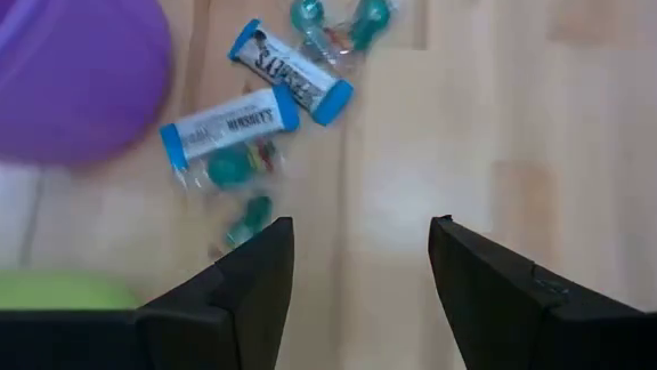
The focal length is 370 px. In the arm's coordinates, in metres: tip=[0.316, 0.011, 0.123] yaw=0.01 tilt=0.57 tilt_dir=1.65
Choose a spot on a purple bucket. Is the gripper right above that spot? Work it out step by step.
Purple bucket: pixel (66, 42)
Where the gripper would land: (355, 243)
Offset right in the image ~ -0.120 m
Offset up in the image ~ 0.078 m
Image right, in the arm's axes = (cos(yaw), sin(yaw)) = (cos(0.01), sin(0.01)) = (1.000, 0.010)
Image up, in the arm's axes = (-sin(yaw), cos(yaw)) = (-0.010, 1.000)
Move = offset right * image right + offset up * image up = -0.120 * (1.000, 0.010) + 0.078 * (-0.010, 1.000) = (-0.121, 0.077) m
Target = tip + move = (0.316, 0.011) + (-0.121, 0.077) = (0.195, 0.088) m
Distance to move = sqrt((-0.121)**2 + 0.077**2) = 0.143 m
Lined up (within 0.02 m)? 0.143 >= 0.02, so no
